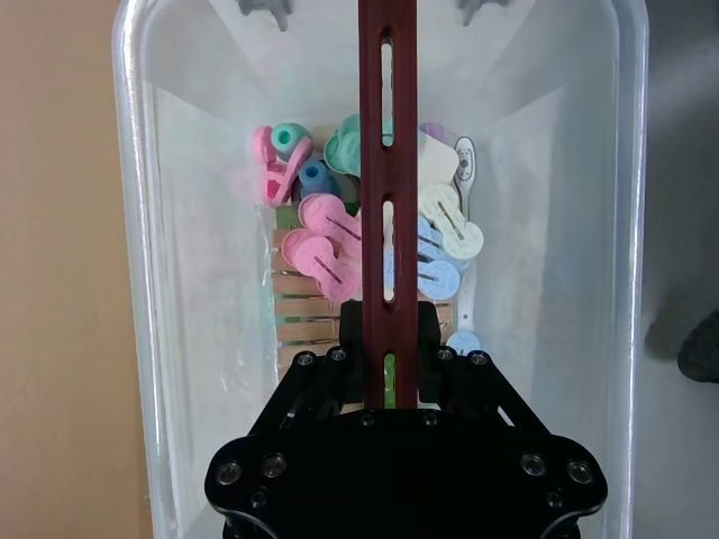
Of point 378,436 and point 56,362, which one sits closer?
point 378,436

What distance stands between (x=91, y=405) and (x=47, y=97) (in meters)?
0.270

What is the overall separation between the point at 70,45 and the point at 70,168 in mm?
99

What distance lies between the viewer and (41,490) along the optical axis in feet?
1.352

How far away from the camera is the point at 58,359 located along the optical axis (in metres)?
0.393

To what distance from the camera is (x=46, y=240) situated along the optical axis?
377 mm

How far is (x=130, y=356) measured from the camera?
15.41 inches

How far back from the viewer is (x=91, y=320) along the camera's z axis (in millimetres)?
387

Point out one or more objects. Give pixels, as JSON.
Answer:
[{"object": "dark red handle", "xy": [388, 167]}]

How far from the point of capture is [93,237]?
376 millimetres

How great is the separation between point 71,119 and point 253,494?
14.93 inches

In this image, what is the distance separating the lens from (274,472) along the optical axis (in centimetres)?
10.9

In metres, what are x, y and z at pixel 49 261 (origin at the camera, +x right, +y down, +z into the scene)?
(-0.267, -0.008, 0.380)

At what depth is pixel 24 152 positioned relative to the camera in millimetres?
367

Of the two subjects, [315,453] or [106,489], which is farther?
[106,489]

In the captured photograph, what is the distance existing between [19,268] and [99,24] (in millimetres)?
218

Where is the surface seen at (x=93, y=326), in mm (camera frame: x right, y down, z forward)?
(-233, 50, 387)
